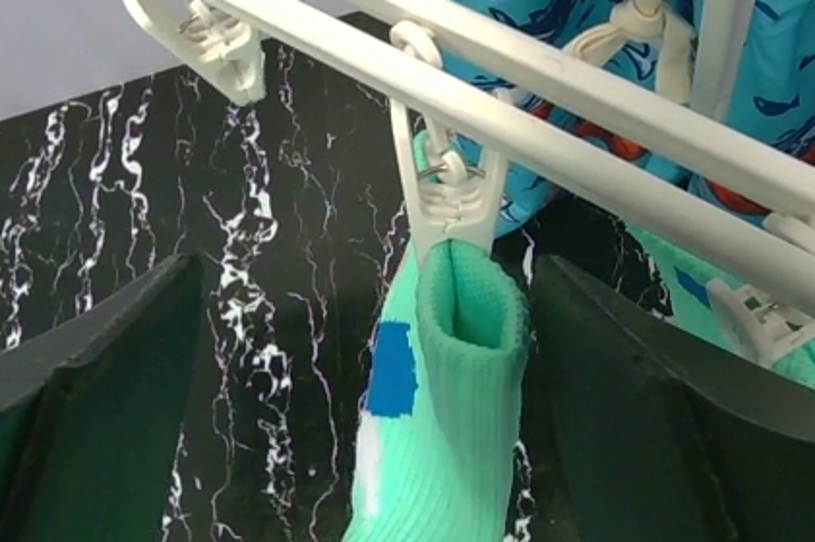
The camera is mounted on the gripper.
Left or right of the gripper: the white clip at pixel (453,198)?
right
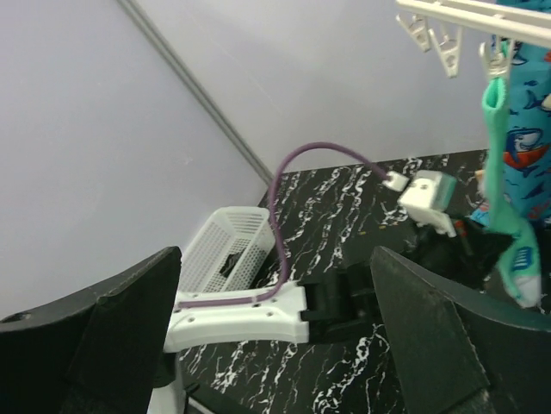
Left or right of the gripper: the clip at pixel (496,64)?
right
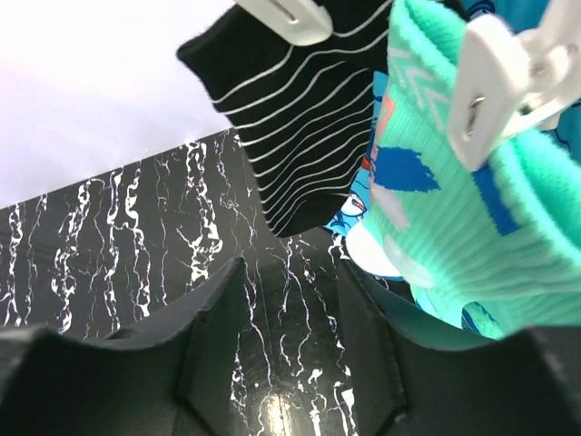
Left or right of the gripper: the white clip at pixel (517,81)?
right
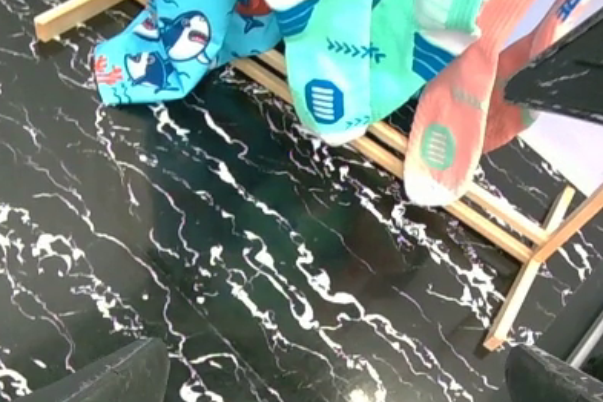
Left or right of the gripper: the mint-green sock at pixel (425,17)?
right
